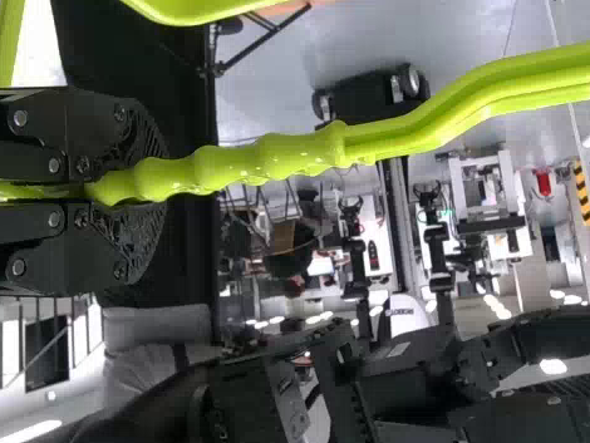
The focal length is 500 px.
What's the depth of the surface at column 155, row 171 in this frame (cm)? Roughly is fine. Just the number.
17
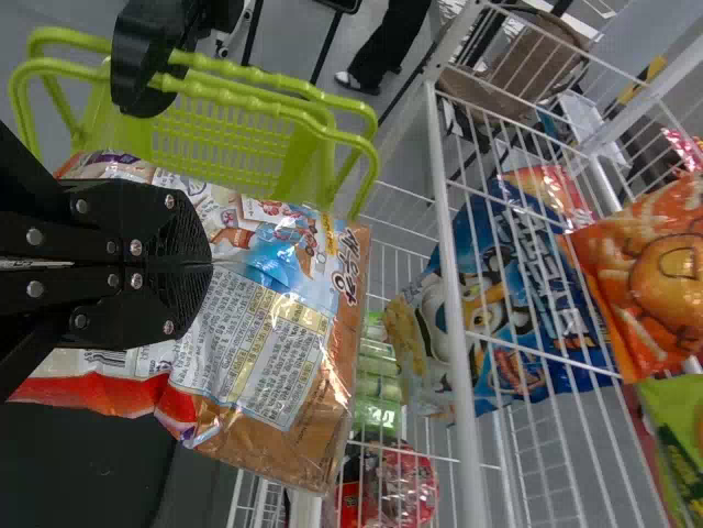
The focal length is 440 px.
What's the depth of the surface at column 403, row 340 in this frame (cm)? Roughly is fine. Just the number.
58
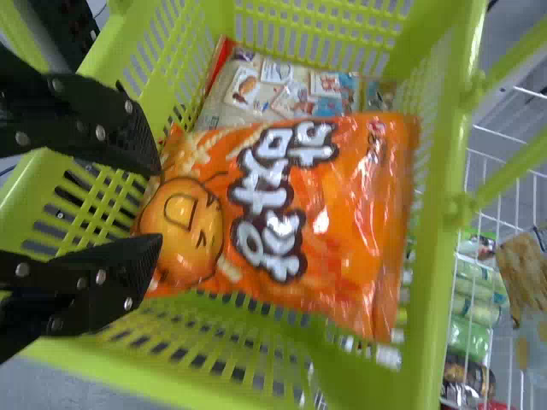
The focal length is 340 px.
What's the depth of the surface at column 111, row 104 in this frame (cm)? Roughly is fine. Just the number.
13
